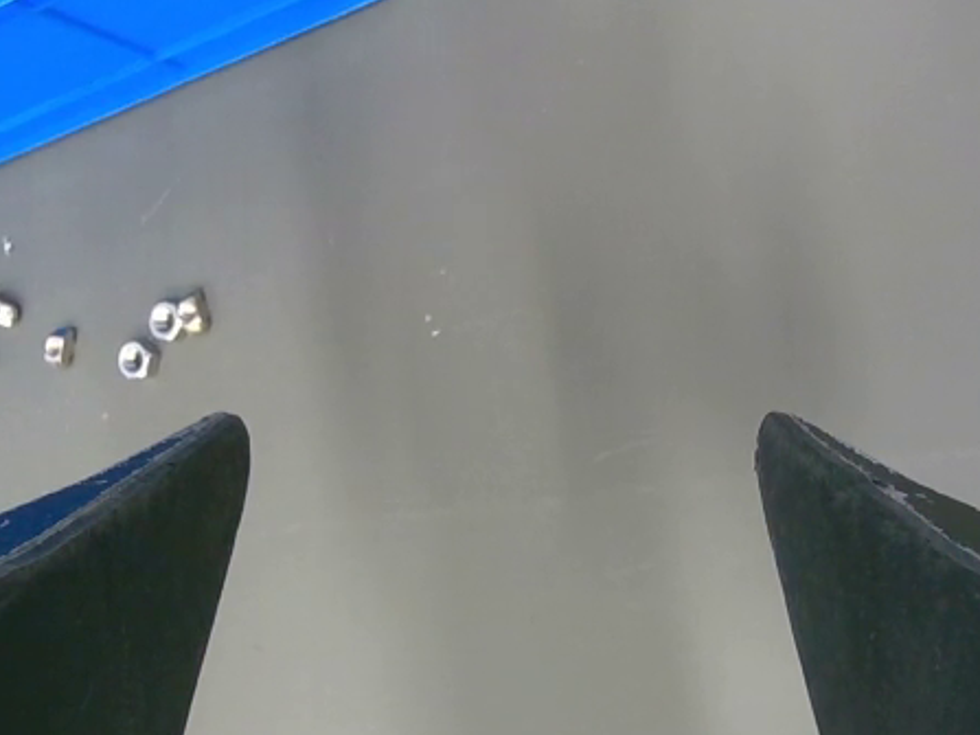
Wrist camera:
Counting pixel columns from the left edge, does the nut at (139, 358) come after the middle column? No
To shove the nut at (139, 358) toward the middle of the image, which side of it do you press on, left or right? Left
